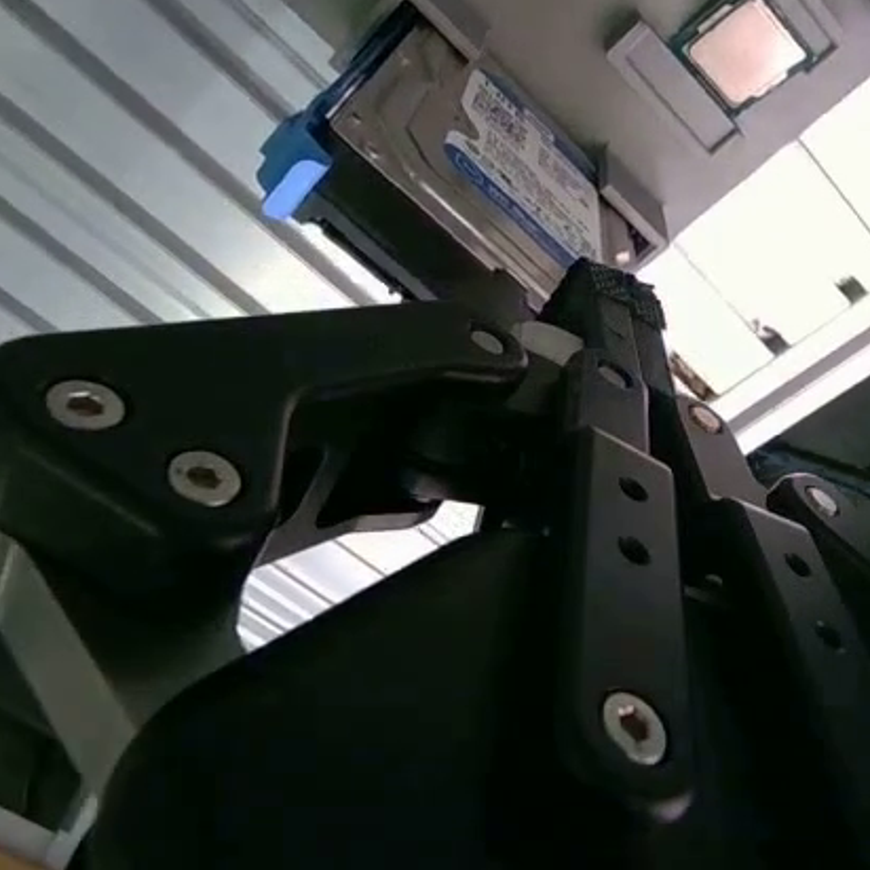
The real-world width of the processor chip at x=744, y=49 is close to 30 mm.
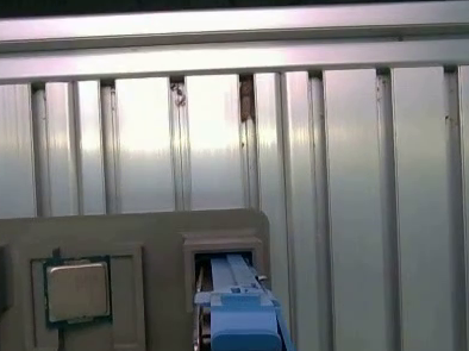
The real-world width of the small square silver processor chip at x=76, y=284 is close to 31 mm.
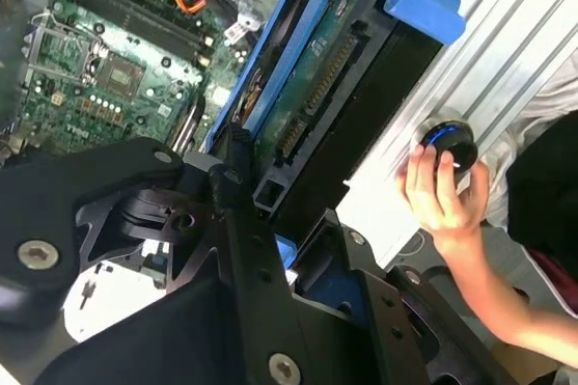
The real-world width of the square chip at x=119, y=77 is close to 41 mm.
